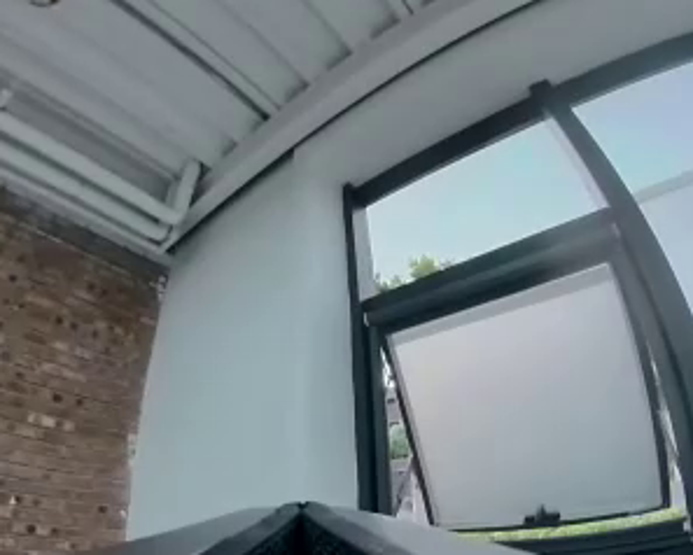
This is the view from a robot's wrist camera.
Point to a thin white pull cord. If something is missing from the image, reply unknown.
unknown

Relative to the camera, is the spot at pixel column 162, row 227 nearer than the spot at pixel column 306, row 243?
No

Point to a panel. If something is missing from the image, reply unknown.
column 530, row 395

